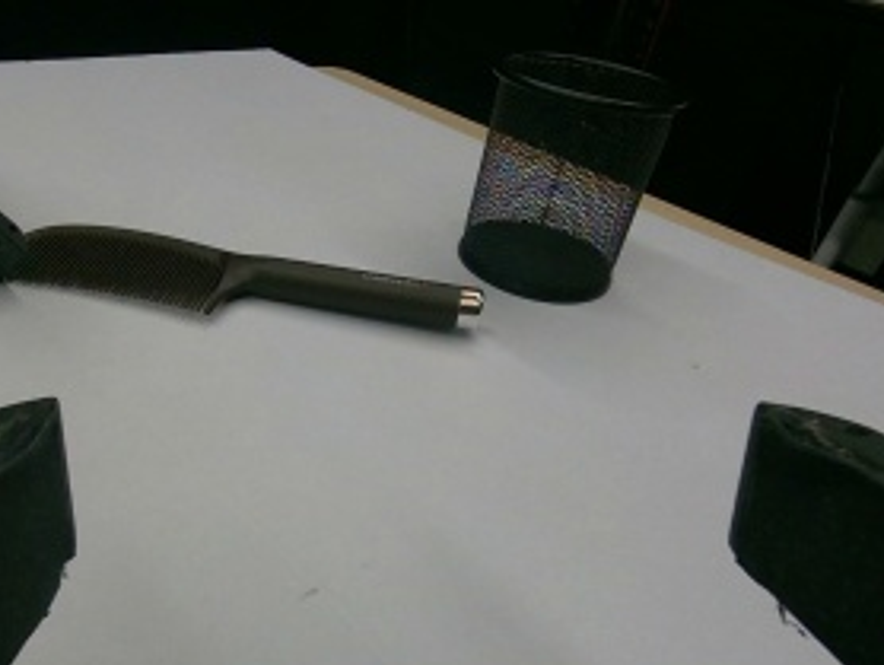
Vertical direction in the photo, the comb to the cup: up.
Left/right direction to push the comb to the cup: right.
